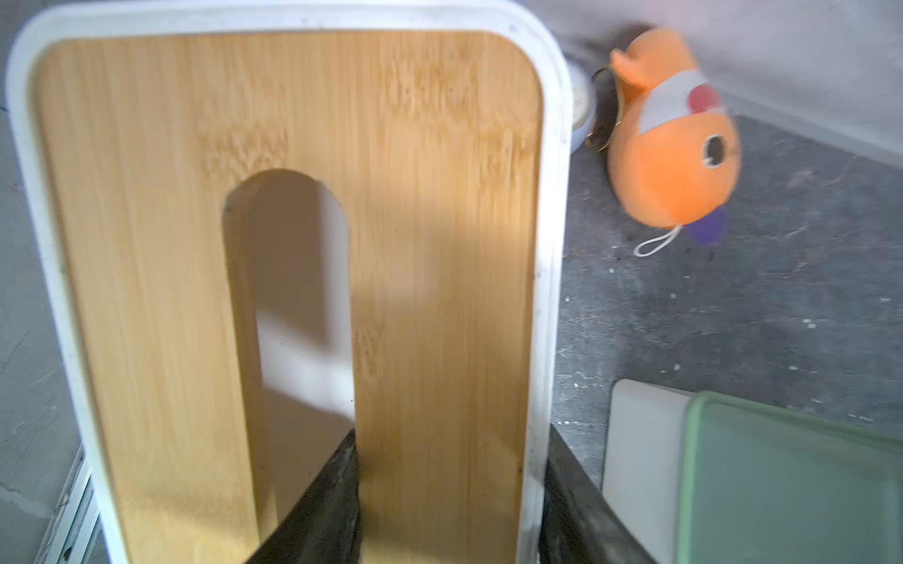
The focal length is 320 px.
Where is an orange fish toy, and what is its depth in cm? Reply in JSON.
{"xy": [675, 144], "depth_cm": 25.3}
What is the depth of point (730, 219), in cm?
36.0
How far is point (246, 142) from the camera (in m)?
0.07
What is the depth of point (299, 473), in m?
0.09
